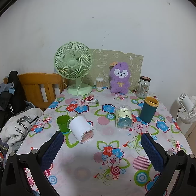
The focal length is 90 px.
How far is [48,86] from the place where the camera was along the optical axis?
732mm

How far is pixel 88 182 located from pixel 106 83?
650 millimetres

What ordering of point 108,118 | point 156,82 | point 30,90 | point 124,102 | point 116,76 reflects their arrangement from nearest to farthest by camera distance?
point 108,118 < point 124,102 < point 116,76 < point 156,82 < point 30,90

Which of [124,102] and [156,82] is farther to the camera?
[156,82]

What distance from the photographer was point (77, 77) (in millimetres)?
523

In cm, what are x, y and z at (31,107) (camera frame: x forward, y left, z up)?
(80.3, 70.8, -8.9)

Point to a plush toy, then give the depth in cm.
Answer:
[119, 78], 59.0 cm

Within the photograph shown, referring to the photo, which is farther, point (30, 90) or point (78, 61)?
point (30, 90)

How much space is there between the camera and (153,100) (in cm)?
36.4

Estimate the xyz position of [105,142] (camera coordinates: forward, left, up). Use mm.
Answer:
(292, -24, -152)

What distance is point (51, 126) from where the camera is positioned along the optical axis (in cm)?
34.0

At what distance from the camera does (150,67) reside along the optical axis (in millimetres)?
616

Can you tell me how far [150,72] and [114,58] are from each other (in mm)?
308

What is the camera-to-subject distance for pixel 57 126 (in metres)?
0.343

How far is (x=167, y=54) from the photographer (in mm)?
535

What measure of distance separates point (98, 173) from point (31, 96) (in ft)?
3.148

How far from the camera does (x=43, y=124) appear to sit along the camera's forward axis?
0.346 meters

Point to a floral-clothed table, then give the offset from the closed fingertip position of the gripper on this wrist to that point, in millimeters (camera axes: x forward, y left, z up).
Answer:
[85, 158], offset (108, 44, -136)

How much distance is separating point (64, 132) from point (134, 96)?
19.70 inches
